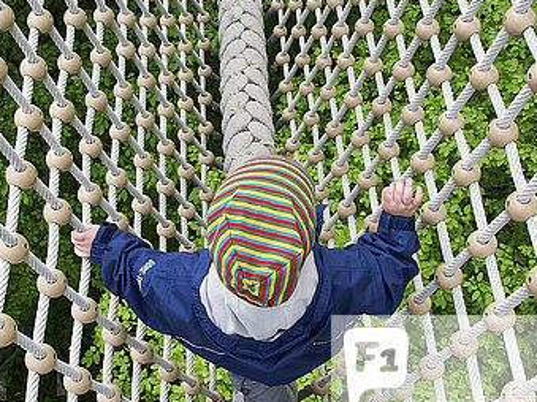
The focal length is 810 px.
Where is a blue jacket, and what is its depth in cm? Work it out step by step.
Location: (297, 345)
Edge pixels: (113, 292), (401, 292)
Apparent span = 401 - 113 = 288 px
True span ≈ 46.9 cm
Depth = focal length · true span / apparent span = 810 · 46.9 / 288 = 131.9 cm
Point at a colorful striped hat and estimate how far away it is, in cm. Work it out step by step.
Location: (262, 228)
Edge pixels: (252, 303), (273, 155)
Apparent span = √((273 - 252)² + (303 - 155)²) = 149 px
True span ≈ 20.4 cm
Depth = focal length · true span / apparent span = 810 · 20.4 / 149 = 110.9 cm
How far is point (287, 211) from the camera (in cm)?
110.3
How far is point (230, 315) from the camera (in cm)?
123.7
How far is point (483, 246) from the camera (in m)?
1.347
